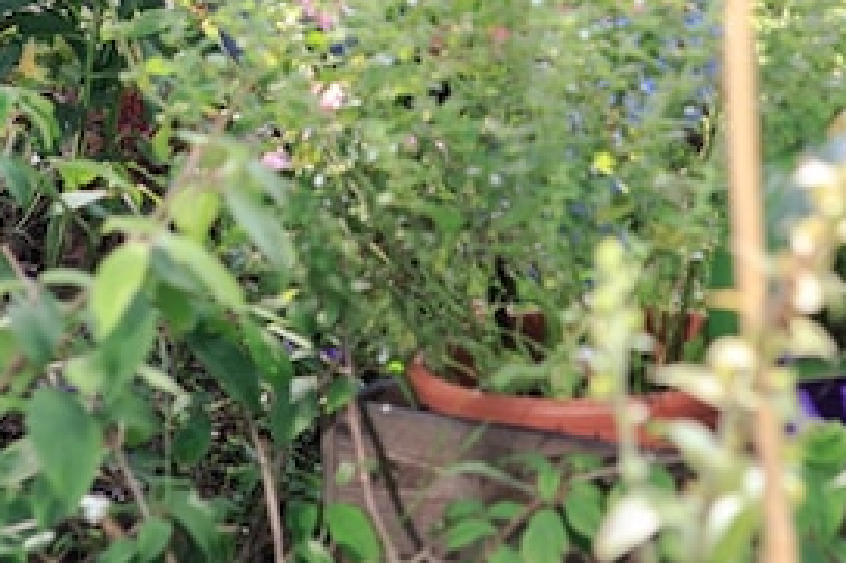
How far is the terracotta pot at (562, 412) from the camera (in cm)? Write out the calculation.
Edge pixels: (411, 391), (712, 422)
Physical size: about 23.3 cm
Size in pixels = sqrt((712 - 411)^2 + (422 - 391)^2) = 303 px
Focal length: about 2500 px
Distance = focal length * physical size / size in pixels = 2500 * 23.3 / 303 = 192.2 cm
